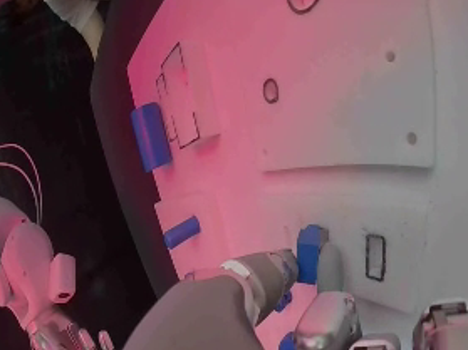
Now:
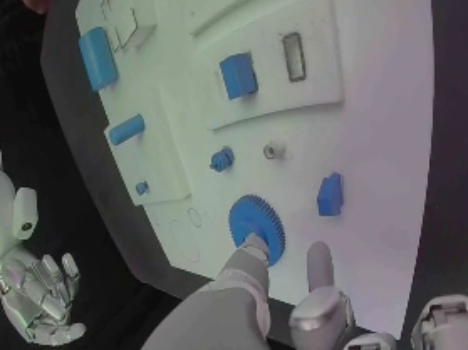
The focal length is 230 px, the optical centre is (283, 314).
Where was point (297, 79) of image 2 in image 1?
[374, 278]
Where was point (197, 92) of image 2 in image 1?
[262, 231]
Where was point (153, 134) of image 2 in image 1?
[209, 241]
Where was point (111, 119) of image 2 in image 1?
[163, 201]
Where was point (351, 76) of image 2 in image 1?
[427, 290]
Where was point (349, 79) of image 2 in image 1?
[425, 292]
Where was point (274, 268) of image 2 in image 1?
out of view
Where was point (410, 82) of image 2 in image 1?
out of view
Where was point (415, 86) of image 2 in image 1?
out of view
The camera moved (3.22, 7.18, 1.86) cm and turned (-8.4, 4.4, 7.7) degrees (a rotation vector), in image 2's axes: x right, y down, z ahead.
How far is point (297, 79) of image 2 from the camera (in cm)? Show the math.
Same point in image 1: (374, 278)
Lens distortion: too large to triangulate
Estimated depth: about 11.2 cm
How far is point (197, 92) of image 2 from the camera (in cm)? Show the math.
Same point in image 1: (262, 231)
Lens distortion: too large to triangulate
Estimated depth: about 14.8 cm
